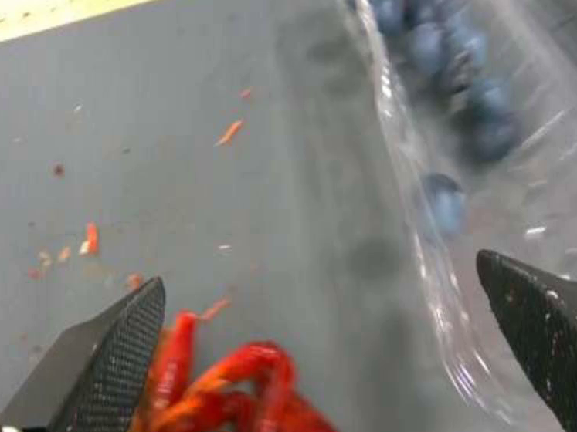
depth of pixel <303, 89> Around 227 millimeters.
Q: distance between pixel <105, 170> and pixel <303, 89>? Around 123 millimeters.
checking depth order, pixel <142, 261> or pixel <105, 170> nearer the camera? Pixel <142, 261>.
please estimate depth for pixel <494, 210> Around 170 millimeters.
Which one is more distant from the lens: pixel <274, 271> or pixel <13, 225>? Pixel <13, 225>.
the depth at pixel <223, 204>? Around 198 millimeters.
